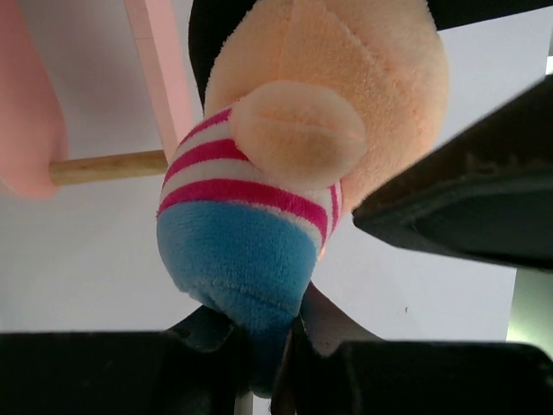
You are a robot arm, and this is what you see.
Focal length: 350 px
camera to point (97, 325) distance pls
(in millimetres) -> Around 599 millimetres
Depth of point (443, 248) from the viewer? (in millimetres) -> Around 64 millimetres
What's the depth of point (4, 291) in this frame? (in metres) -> Around 0.561 metres
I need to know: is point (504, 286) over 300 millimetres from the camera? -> Yes
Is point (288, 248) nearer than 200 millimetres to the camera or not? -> Yes
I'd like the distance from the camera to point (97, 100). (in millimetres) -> Around 503 millimetres
